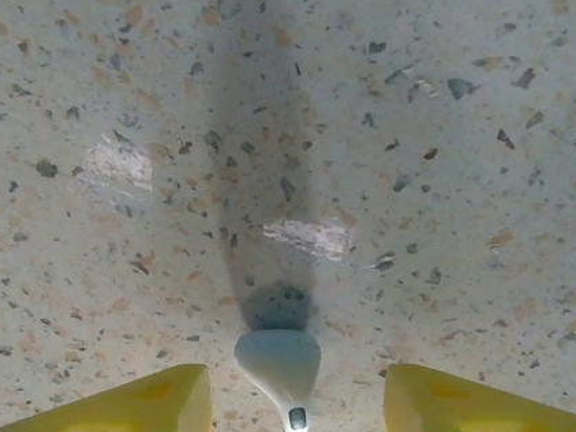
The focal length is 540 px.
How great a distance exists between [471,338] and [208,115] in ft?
0.221

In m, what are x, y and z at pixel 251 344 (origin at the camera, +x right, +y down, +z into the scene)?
(-0.007, 0.025, 0.105)

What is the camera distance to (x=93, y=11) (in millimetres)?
79

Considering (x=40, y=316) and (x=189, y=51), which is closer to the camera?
(x=189, y=51)

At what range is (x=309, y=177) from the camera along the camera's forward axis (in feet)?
0.299

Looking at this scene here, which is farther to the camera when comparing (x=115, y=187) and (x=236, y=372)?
(x=236, y=372)

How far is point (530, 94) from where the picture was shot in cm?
8.2

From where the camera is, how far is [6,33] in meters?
0.081

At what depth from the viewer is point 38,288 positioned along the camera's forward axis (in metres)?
0.106

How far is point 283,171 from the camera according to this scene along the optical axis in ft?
0.298

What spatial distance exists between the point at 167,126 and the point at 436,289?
0.189ft

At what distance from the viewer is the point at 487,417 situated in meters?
0.071

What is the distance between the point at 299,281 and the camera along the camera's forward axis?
0.102 metres

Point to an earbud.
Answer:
(280, 367)

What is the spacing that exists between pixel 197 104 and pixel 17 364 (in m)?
0.073

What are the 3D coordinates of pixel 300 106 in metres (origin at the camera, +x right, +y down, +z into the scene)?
(0.002, -0.018, 0.085)
